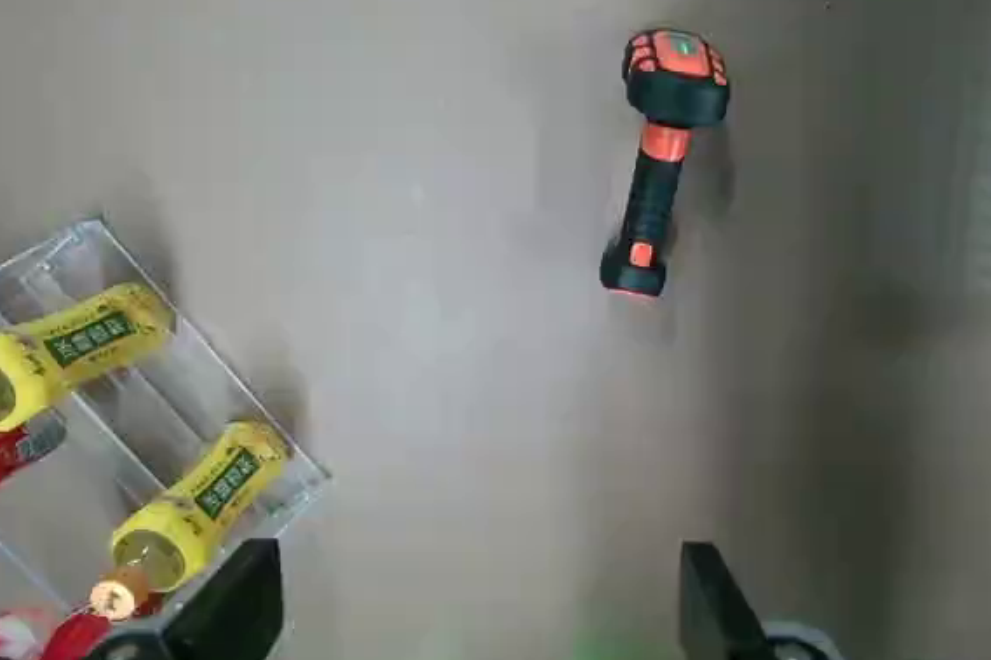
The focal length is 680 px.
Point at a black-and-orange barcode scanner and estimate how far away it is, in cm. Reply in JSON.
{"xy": [678, 86], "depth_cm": 44.0}
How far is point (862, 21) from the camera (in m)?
0.508
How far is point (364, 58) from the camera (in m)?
0.533
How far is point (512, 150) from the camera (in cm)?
54.8
